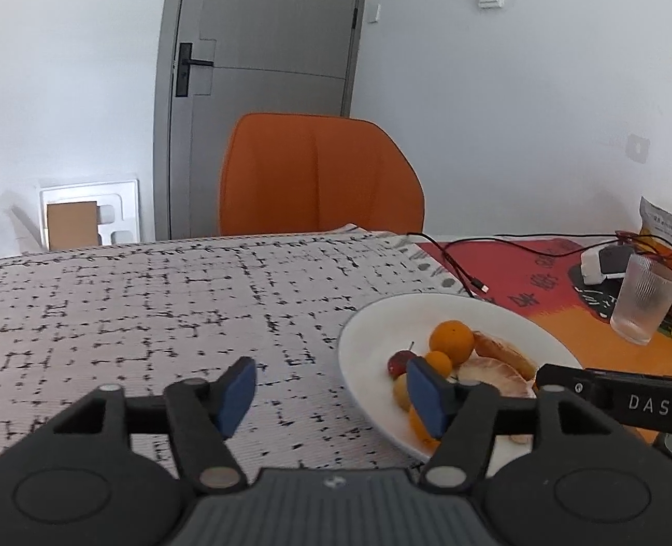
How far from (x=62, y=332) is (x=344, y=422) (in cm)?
25.4

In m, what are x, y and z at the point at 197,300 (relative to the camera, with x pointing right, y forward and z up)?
(-0.133, 0.356, -0.027)

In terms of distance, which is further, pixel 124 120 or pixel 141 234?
pixel 141 234

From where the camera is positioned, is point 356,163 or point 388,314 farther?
point 356,163

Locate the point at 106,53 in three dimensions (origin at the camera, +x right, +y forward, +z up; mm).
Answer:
(-919, 1156, 882)

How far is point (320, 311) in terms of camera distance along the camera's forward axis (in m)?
0.368

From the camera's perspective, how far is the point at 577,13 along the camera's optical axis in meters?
0.626

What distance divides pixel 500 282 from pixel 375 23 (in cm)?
142.4

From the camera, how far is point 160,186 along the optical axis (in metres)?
1.501

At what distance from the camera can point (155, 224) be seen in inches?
61.49

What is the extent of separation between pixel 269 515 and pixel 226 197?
2.120 ft

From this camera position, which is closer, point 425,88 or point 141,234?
point 425,88

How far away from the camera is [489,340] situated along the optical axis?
11.66 inches

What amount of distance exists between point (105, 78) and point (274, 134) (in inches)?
41.88

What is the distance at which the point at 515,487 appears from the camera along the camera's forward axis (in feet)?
0.173

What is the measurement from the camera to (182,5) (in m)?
1.189

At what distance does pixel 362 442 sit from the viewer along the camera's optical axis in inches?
9.21

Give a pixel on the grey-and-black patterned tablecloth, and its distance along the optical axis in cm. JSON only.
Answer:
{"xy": [129, 300], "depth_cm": 33.5}
